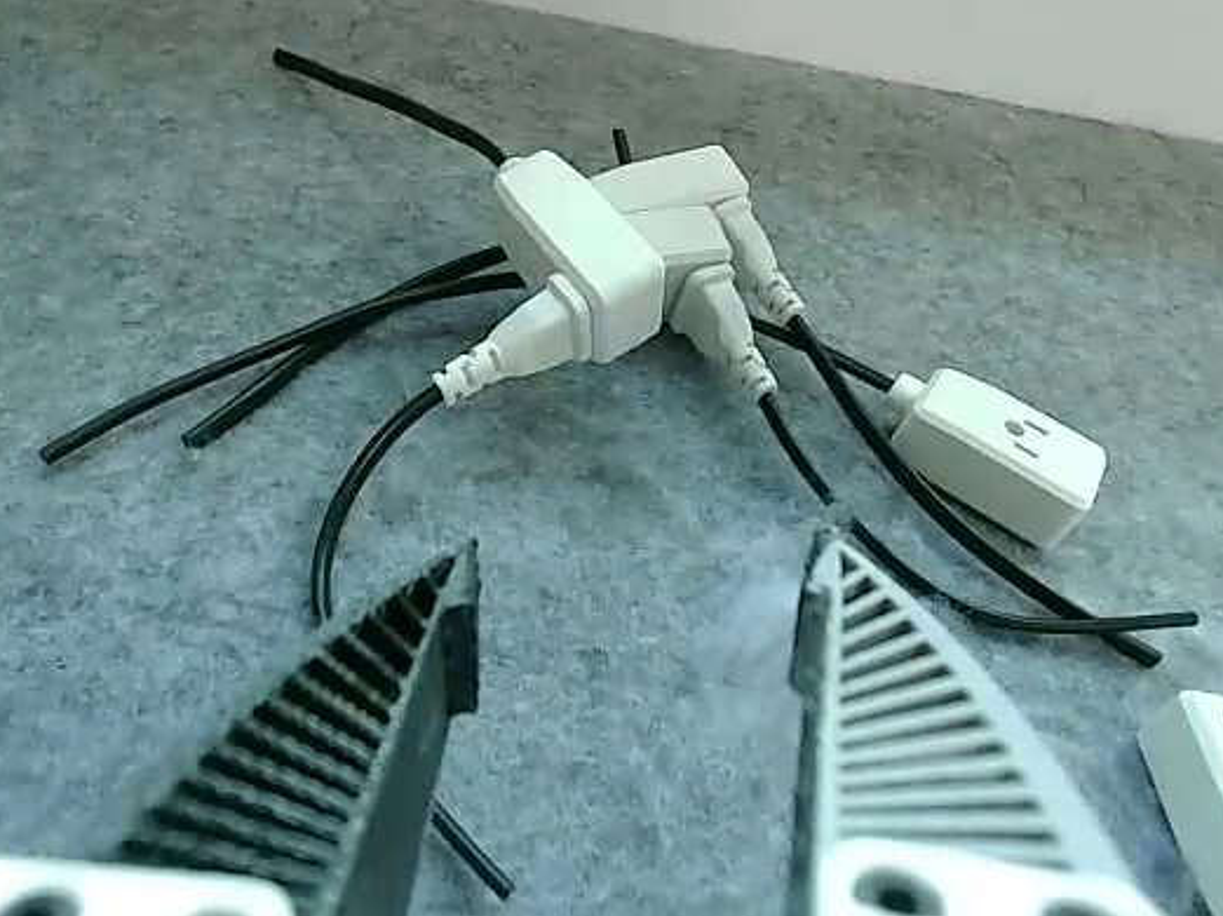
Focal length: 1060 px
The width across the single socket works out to three centimetres.
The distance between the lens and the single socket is twenty-six centimetres.
